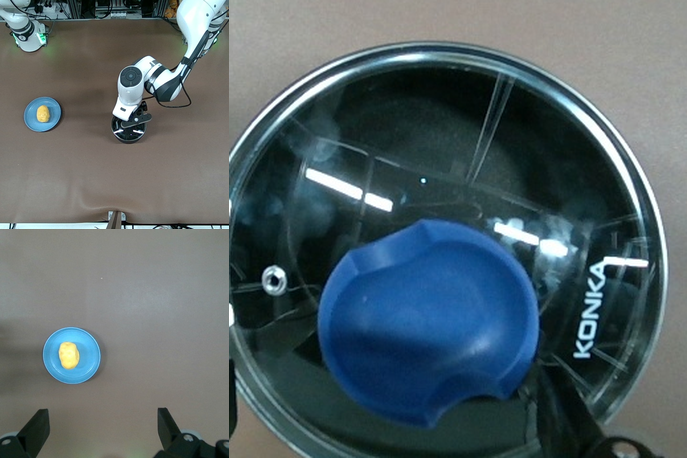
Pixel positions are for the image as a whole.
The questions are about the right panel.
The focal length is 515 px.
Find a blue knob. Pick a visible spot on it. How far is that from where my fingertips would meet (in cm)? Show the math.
Where the fingertips would meet: at (387, 392), depth ≈ 16.4 cm
Blue knob: at (428, 319), depth ≈ 13.7 cm
Forward = object depth - fingertip depth = 13.7 - 16.4 = -2.7 cm
Right of the fingertips ≈ 1.3 cm
Down from the fingertips ≈ -3.0 cm
Distance = √(forward² + right² + down²) = √((-2.7)² + 1.3² + (-3.0)²) = 4.2 cm
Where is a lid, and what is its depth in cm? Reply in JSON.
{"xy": [436, 258], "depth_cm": 13.4}
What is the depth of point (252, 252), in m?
0.198
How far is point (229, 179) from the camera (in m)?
0.189
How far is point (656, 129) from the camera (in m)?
0.259
